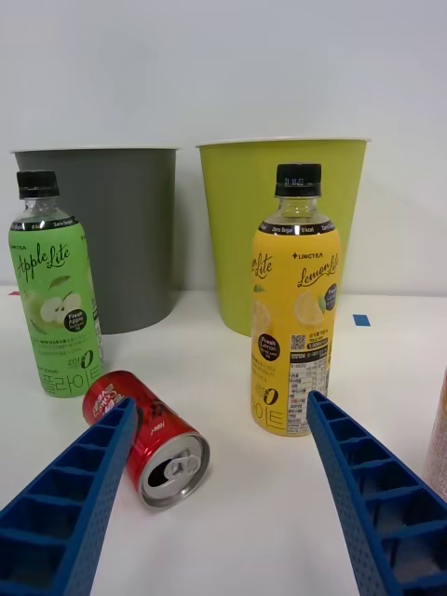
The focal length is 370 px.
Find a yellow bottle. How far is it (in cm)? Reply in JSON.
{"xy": [293, 307], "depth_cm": 25.2}
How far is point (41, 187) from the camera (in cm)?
28.3
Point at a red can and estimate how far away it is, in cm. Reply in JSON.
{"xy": [150, 438], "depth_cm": 22.5}
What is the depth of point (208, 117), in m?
0.527
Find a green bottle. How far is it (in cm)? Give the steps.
Location: (55, 298)
Opposite edges: (31, 171), (81, 394)
Apparent size = sqrt((81 - 31)**2 + (394 - 171)**2) = 229 px
Actual size ~ 20.4 cm
Distance from the camera = focal length * actual size / apparent size = 370 * 20.4 / 229 = 33.0 cm
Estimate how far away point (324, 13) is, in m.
0.463
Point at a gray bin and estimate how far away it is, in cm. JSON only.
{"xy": [115, 234], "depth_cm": 43.0}
